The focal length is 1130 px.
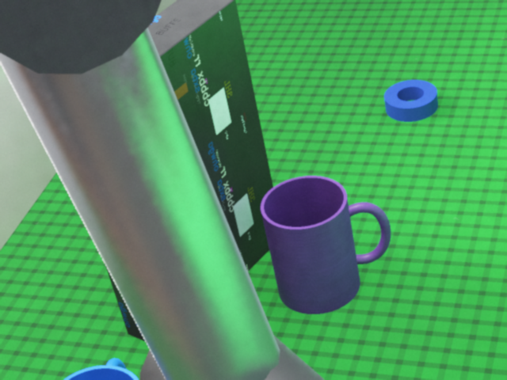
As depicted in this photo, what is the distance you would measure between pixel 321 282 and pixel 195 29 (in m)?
0.265

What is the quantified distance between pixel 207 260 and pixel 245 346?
80 mm

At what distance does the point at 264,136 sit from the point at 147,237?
72.1cm

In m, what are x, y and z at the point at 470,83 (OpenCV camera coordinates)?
(0.263, -0.129, 1.370)

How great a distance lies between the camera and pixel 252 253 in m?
1.154

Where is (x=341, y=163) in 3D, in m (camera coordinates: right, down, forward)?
(0.100, -0.030, 1.282)

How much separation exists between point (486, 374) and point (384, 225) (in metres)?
0.173

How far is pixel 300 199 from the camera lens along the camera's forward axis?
1.104m

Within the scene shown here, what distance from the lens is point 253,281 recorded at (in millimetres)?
1144

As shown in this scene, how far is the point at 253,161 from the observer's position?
3.658 ft

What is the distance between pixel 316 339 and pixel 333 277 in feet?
0.198

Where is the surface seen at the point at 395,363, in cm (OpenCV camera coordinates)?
(12.8, 15.7, 101.8)

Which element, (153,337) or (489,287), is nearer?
(153,337)

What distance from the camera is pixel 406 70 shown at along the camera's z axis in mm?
1420

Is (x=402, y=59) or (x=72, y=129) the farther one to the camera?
(x=402, y=59)

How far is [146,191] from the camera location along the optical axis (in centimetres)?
62.4

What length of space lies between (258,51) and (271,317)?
1.743ft

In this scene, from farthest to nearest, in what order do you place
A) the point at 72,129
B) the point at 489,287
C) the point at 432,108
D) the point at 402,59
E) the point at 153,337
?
1. the point at 402,59
2. the point at 432,108
3. the point at 489,287
4. the point at 153,337
5. the point at 72,129

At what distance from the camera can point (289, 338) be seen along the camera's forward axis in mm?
1068

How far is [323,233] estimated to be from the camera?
103.3cm

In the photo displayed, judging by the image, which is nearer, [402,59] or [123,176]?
[123,176]

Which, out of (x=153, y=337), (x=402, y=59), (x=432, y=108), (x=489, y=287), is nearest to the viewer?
(x=153, y=337)

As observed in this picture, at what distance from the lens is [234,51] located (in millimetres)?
1048
